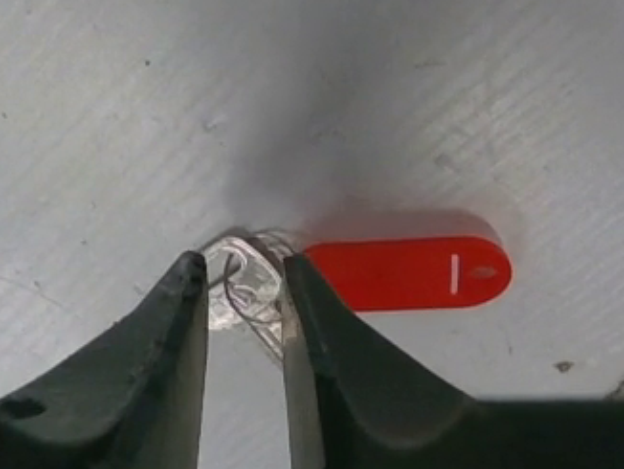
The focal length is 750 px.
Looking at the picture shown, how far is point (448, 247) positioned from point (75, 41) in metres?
0.092

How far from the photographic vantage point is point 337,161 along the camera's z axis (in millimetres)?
163

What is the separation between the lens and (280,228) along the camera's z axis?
6.72 inches

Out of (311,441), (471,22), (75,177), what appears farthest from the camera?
(75,177)

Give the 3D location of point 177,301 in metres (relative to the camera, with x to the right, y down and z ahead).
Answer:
(-0.021, 0.010, 0.114)

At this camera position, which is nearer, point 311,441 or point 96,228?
point 311,441

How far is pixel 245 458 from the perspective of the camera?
0.200m

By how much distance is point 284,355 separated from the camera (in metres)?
0.176

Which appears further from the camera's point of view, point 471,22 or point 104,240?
point 104,240

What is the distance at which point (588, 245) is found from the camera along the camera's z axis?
16.7cm

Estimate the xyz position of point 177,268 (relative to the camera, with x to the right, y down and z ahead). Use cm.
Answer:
(-2.4, 0.6, 13.2)

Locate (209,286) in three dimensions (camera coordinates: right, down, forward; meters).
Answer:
(-0.025, 0.012, 0.178)

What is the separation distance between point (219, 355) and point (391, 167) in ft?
0.212

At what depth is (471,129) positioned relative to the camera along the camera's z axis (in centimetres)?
15.8

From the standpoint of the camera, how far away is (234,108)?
0.521ft

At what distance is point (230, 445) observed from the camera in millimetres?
198

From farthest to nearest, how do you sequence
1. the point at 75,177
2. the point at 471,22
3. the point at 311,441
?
the point at 75,177
the point at 471,22
the point at 311,441

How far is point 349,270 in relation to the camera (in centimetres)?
16.8

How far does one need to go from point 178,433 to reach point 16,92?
0.094m

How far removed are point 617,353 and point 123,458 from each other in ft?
0.479

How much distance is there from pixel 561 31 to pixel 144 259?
0.104m
